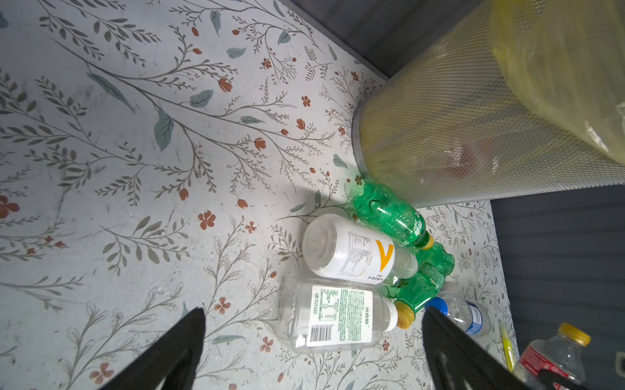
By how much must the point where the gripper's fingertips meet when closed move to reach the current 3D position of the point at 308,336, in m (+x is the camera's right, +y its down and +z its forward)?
(-0.004, 0.077, 0.117)

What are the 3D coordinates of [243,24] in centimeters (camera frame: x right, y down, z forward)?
(-9.2, -21.3, 29.1)

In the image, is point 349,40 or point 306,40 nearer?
point 306,40

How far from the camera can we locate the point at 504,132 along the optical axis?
223 mm

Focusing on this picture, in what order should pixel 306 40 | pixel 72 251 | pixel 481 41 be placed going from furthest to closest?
pixel 306 40 → pixel 481 41 → pixel 72 251

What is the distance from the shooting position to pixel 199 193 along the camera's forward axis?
0.220m

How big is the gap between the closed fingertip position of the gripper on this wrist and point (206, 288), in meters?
0.154

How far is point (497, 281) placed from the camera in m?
0.608

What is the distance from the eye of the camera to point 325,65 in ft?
1.213

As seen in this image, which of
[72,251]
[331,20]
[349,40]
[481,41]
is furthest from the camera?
[349,40]

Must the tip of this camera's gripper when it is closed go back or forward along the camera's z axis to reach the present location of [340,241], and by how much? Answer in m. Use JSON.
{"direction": "forward", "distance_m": 0.130}

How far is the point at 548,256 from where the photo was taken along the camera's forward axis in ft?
2.015

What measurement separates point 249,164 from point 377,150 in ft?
0.632

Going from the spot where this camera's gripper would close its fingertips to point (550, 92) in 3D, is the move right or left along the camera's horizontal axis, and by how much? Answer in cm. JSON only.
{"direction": "right", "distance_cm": 19.4}

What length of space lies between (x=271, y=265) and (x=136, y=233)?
12.9cm

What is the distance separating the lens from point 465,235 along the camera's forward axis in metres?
0.550

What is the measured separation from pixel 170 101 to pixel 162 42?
0.206ft

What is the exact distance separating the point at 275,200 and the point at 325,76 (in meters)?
0.224

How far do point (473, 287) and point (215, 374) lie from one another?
572mm

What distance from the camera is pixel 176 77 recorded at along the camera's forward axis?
22.9cm

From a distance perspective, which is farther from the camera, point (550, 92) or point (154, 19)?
point (154, 19)

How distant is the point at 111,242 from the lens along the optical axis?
17.6 centimetres

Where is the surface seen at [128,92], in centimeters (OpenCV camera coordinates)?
(-17.0, -8.9, 20.3)

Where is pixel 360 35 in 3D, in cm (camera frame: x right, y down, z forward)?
(9.6, -30.1, 44.1)

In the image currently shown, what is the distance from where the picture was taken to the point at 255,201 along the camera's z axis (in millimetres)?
252

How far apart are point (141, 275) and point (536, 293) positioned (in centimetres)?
91.4

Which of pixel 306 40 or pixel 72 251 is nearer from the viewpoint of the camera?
pixel 72 251
